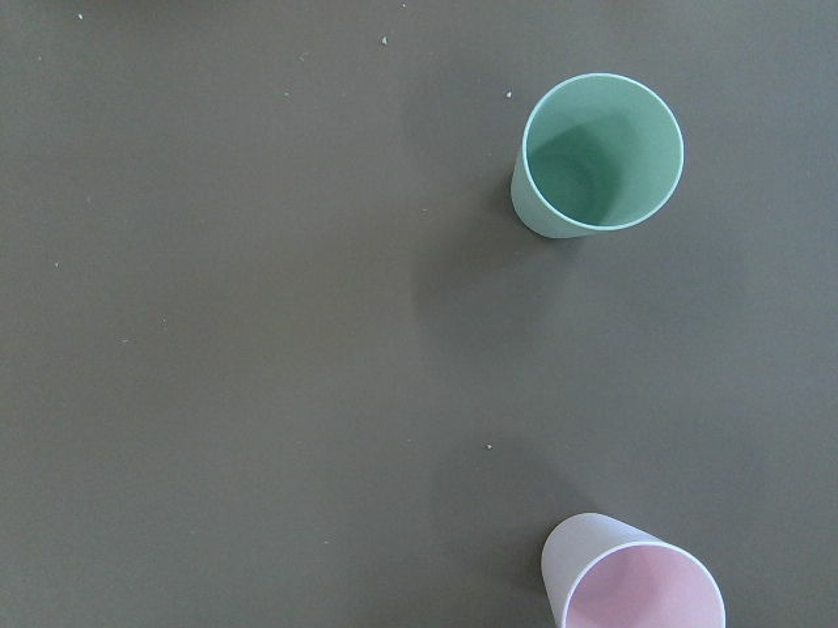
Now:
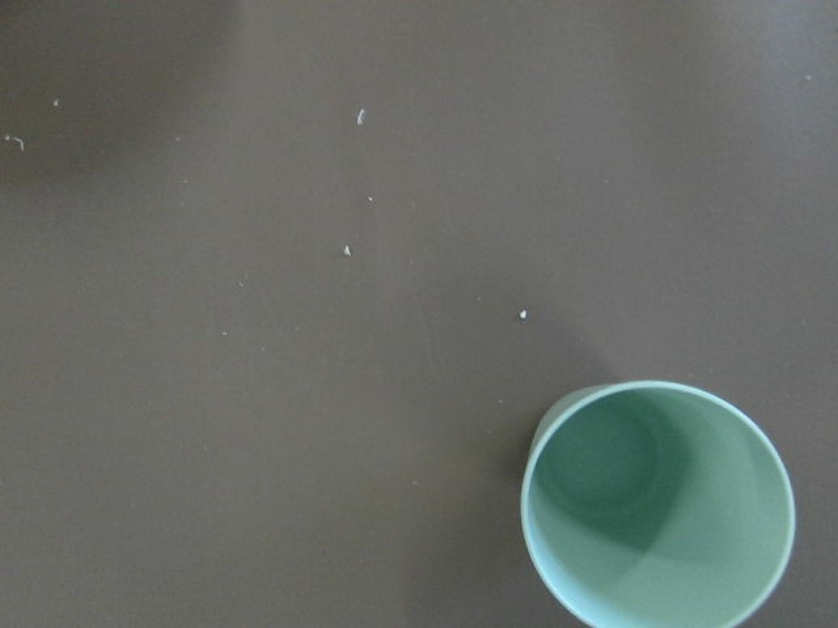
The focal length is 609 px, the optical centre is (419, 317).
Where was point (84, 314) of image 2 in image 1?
[174, 73]
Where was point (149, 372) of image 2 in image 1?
[226, 119]
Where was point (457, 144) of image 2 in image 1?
out of view
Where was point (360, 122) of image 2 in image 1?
out of view
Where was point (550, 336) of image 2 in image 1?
[526, 111]
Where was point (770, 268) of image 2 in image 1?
[672, 75]
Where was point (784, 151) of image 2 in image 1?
out of view
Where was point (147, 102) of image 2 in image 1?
out of view
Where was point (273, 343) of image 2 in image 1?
[324, 103]
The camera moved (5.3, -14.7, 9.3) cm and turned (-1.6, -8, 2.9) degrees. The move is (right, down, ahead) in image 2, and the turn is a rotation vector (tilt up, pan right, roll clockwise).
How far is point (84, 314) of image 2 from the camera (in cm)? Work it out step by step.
Same point in image 1: (174, 73)
Lens distortion: small
Without the rotation = (174, 73) rotated by (1.6, 8, -2.9) degrees = (254, 75)
Disparity in y = 75 − 314 = -239 px
Pixels from centre = 75 − 317 = -242 px
Depth = (focal length × move down − pixels from centre × move ahead) / disparity = (609 × (-14.7) − (-242) × 9.3) / (-239) = (-8952.3 − (-2250.6)) / (-239) = -6701.7 / (-239) = 28.0 cm
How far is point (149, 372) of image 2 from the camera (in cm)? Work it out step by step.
Same point in image 1: (226, 119)
Lens distortion: small
Without the rotation = (226, 119) rotated by (1.6, 8, -2.9) degrees = (305, 115)
Disparity in y = 115 − 372 = -257 px
Pixels from centre = 115 − 317 = -202 px
Depth = (focal length × move down − pixels from centre × move ahead) / disparity = (609 × (-14.7) − (-202) × 9.3) / (-257) = (-8952.3 − (-1878.6)) / (-257) = -7073.7 / (-257) = 27.5 cm
